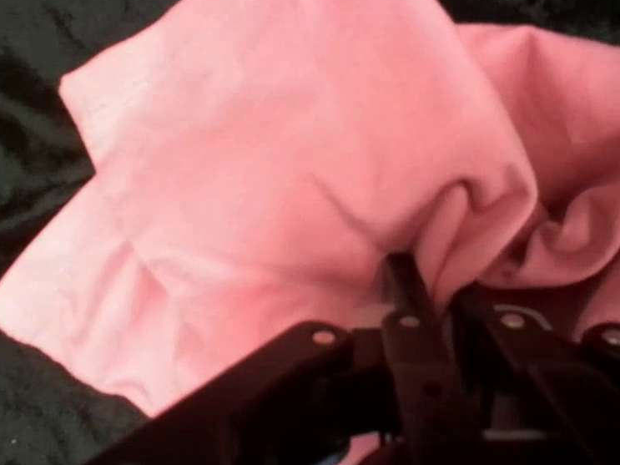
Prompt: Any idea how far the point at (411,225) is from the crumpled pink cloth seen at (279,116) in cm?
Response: 4.8

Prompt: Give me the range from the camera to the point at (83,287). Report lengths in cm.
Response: 20.5

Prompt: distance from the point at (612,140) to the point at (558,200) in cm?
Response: 2.2

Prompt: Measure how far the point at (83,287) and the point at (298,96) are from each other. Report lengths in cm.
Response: 9.9

